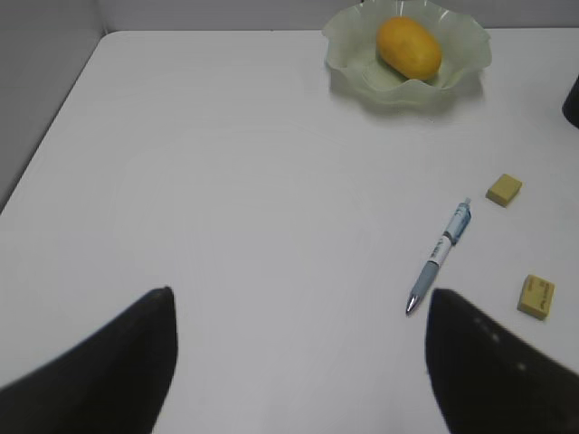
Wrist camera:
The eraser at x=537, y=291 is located 34 centimetres from the end effector's fingertips.
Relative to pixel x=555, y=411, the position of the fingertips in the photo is higher.
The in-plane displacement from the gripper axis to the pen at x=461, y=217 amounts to 16 centimetres to the right and 10 centimetres down.
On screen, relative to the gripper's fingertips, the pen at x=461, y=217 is higher.
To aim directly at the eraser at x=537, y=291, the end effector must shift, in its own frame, down.
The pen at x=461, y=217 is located 35 centimetres from the end effector's fingertips.
